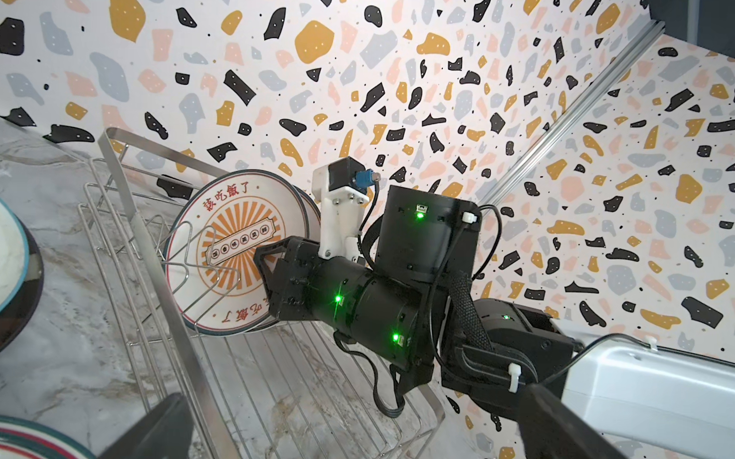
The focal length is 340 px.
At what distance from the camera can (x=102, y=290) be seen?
0.328 metres

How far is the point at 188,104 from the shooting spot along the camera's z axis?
0.499 meters

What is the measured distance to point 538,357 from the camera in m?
0.222

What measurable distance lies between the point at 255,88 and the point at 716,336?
91.8 cm

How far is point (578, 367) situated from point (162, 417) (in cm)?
23.5

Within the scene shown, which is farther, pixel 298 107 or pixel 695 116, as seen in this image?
pixel 695 116

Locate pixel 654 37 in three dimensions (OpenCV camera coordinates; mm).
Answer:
(705, -444, 844)

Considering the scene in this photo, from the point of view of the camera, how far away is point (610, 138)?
848 millimetres

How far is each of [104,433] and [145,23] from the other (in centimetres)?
44.4

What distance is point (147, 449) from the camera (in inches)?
2.89

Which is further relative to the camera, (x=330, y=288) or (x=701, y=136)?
(x=701, y=136)

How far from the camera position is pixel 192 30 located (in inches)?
17.71

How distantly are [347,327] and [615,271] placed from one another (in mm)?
748

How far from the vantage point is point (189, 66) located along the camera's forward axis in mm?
472

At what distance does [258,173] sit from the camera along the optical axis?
0.406 metres

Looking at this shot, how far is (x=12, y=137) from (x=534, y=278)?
977mm

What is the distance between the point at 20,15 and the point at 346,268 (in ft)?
1.555

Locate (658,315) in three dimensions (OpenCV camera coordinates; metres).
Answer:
(0.583, 0.160, 0.700)

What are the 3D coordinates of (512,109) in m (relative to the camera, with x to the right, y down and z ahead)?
(0.347, -0.270, 0.814)

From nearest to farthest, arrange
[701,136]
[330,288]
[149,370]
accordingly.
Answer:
[330,288], [149,370], [701,136]

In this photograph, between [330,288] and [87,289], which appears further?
[87,289]

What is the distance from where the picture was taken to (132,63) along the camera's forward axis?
0.440 metres

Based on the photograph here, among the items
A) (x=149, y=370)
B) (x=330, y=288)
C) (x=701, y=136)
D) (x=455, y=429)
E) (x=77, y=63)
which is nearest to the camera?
(x=330, y=288)
